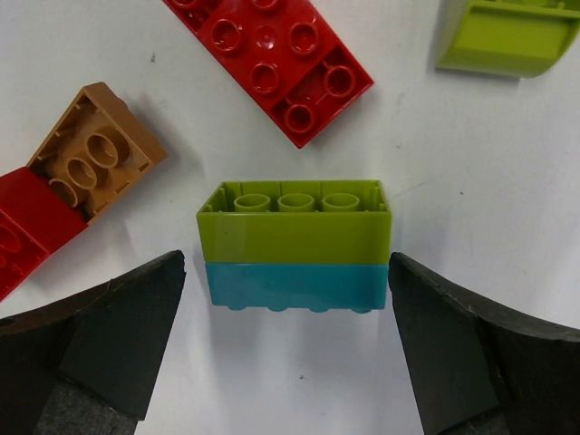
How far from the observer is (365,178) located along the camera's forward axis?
0.138m

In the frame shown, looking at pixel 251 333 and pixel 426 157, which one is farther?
pixel 251 333

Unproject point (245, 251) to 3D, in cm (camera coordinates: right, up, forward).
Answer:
(-1.8, -1.2, 12.2)

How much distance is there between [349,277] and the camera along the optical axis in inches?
4.84

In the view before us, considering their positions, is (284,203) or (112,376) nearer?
(112,376)

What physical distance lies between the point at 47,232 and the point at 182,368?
0.105m

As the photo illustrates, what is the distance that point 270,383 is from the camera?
19.1cm

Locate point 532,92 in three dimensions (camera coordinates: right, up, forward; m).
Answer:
(0.080, 0.042, 0.120)

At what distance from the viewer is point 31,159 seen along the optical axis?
0.130m

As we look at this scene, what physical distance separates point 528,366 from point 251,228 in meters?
0.083

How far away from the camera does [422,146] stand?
0.131m

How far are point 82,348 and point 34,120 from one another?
107 millimetres

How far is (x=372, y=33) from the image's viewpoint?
0.117 metres

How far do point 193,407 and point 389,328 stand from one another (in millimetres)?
125

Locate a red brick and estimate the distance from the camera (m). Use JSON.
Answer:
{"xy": [273, 63], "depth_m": 0.107}

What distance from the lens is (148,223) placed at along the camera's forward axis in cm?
15.6

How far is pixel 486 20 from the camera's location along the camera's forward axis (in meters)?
0.097

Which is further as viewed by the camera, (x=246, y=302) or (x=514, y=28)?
(x=246, y=302)
